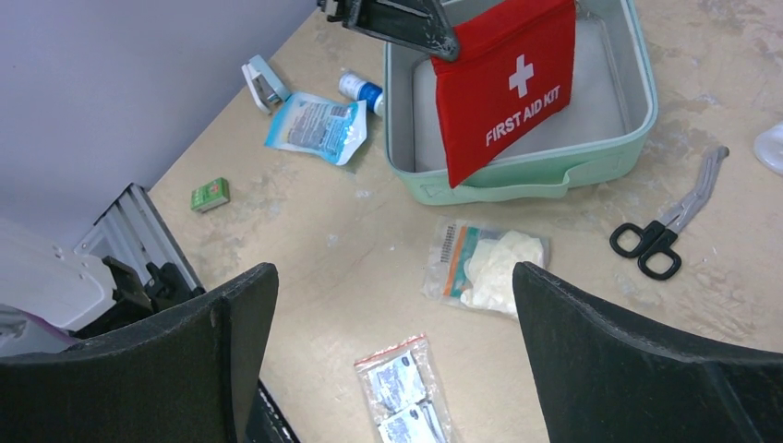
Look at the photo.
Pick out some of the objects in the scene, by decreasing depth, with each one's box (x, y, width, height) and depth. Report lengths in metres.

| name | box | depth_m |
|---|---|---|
| white plastic clip | [242, 55, 49, 59] | 0.609 |
| small green box | [190, 177, 40, 36] | 0.586 |
| blue white packet | [265, 91, 102, 74] | 0.540 |
| white blue bottle | [338, 71, 46, 45] | 0.539 |
| green plastic bin | [384, 0, 274, 205] | 0.423 |
| blue white packet | [355, 334, 104, 109] | 0.411 |
| black-handled scissors | [609, 146, 120, 135] | 0.377 |

